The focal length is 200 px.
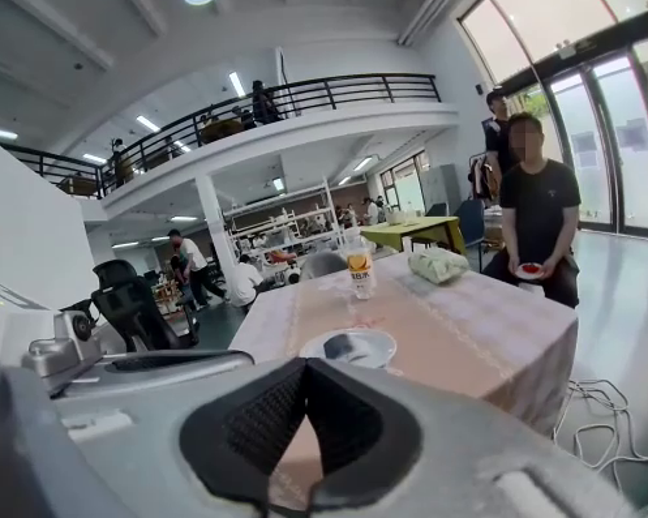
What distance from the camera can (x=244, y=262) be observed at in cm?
259.0

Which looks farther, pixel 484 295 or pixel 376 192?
pixel 376 192

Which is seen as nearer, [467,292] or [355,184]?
[467,292]

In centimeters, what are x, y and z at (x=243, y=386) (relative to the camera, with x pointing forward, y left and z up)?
(6.6, 3.1, -5.1)

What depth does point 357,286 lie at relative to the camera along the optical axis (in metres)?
0.515

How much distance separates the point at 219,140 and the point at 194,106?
1.556 metres

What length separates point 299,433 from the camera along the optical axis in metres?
0.198

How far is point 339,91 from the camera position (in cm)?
305.9

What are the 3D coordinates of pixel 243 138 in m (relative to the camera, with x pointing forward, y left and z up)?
(2.718, 1.282, 1.953)

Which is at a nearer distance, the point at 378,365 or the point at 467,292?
the point at 378,365

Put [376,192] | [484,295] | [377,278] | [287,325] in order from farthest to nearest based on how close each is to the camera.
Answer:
[376,192] → [377,278] → [287,325] → [484,295]

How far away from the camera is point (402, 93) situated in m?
3.224

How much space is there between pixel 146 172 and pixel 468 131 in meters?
6.223

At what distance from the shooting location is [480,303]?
34.6 centimetres

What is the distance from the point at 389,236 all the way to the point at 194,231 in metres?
5.036

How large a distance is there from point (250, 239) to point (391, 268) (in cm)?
294.1

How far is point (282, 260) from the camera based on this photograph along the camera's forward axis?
3.226 m

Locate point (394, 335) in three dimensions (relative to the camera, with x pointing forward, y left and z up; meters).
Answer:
(0.347, -0.133, -0.143)

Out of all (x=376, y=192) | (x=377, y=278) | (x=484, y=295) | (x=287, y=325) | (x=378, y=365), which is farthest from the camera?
(x=376, y=192)

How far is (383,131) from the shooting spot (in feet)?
10.627

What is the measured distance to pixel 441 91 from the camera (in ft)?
10.585

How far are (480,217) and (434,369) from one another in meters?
2.093

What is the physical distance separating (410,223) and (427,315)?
1579 mm
